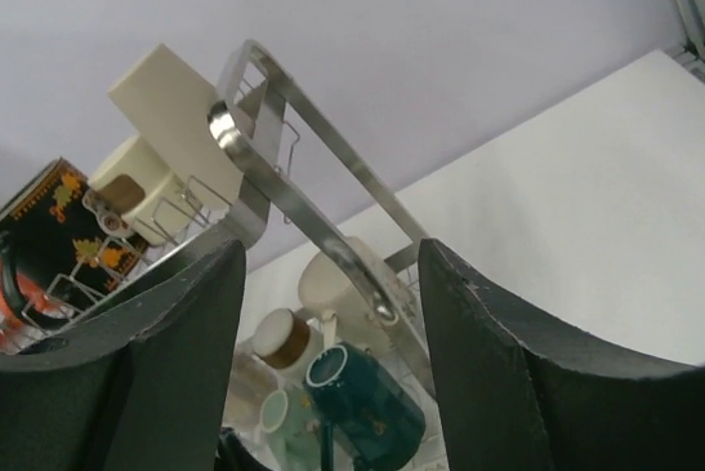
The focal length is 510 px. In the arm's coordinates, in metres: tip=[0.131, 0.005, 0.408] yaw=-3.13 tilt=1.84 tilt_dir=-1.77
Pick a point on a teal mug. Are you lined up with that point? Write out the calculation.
Teal mug: pixel (362, 407)
Going straight down, the gripper lands: below the picture
Error right in the picture ≈ -0.171 m
Error up in the picture ≈ 0.167 m
Picture right, in the arm's axes = (cos(yaw), sin(yaw)) = (cos(-3.13), sin(-3.13)) = (-1.000, -0.012)
Picture up, in the arm's axes = (-sin(yaw), cos(yaw)) = (0.012, -1.000)
Move = error right · picture right + error up · picture up = -0.171 · (-1.000, -0.012) + 0.167 · (0.012, -1.000) = (0.173, -0.165) m
Goal = tip + move = (0.131, 0.005) + (0.173, -0.165) = (0.304, -0.160) m
Distance to move = √(0.173² + (-0.165)²) = 0.239 m
Lined up (within 0.02 m)? 0.239 ≥ 0.02, so no
